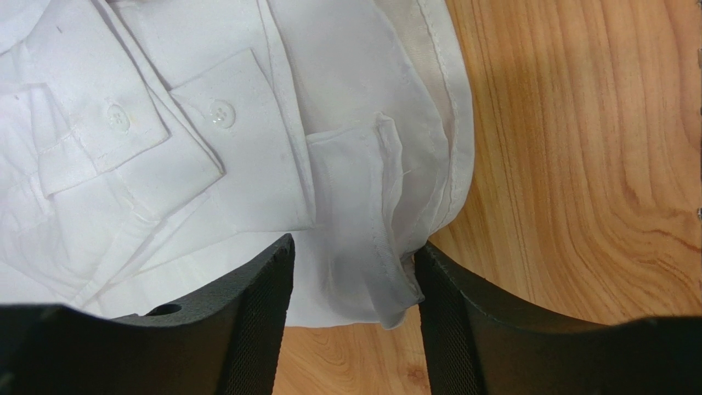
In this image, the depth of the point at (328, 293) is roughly 6 inches.
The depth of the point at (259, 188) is 6 inches.
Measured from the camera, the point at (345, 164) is 5 inches away.
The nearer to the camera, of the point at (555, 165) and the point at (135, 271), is the point at (555, 165).
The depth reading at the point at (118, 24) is 6 inches.
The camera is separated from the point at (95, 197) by 7 inches.
